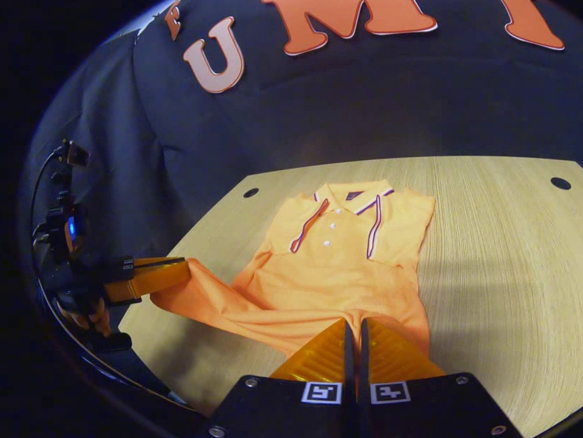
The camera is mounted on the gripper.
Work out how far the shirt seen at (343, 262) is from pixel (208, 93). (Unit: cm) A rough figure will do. 70 cm.
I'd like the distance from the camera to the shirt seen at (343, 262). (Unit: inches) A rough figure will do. 12 in.
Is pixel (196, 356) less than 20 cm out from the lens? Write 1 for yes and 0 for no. 0
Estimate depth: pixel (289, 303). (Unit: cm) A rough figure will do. 29 cm.
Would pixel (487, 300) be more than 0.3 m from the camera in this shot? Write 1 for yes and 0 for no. 0
